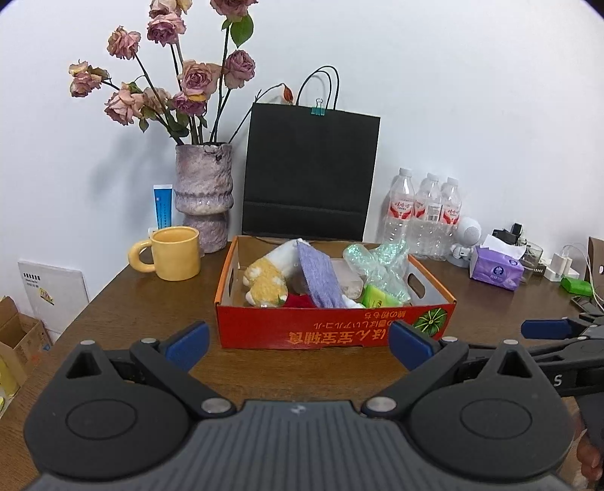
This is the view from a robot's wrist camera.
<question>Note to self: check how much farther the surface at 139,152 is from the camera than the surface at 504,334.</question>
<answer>21.7 centimeters</answer>
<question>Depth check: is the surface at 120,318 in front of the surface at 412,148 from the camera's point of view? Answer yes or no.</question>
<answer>yes</answer>
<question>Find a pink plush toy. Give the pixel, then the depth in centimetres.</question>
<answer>not in frame</answer>
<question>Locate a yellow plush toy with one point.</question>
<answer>266,281</answer>
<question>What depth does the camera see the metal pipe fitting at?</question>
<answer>not in the image</answer>
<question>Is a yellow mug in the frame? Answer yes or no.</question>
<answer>yes</answer>
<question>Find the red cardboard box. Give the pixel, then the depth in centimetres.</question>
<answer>332,332, 34.6 centimeters</answer>
